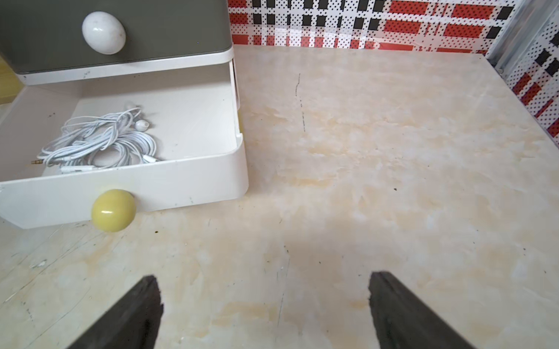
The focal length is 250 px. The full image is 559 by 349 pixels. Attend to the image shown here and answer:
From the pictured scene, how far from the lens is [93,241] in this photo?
0.890 ft

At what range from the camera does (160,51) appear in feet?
0.698

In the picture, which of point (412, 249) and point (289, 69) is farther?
point (289, 69)

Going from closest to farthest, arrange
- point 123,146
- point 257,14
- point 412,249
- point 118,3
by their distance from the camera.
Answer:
point 118,3, point 123,146, point 412,249, point 257,14

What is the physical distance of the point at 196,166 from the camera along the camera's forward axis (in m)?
0.180

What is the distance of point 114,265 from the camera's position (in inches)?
10.16

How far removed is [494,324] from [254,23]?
1.884ft

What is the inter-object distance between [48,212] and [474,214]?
421mm

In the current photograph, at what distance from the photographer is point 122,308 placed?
7.9 cm

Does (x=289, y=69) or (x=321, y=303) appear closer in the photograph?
(x=321, y=303)

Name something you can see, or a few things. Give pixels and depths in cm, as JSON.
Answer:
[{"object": "open white tier", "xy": [197, 180], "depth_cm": 19.1}]

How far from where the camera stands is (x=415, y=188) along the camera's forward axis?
323 mm

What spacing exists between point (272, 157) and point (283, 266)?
136 mm

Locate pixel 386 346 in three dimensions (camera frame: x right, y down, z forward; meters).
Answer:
(0.036, 0.054, 0.092)

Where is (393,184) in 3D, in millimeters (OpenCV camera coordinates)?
(142, 10, 326)

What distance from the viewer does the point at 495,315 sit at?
24.8 centimetres

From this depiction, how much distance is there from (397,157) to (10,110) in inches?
16.58

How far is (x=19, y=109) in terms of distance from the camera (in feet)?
0.668
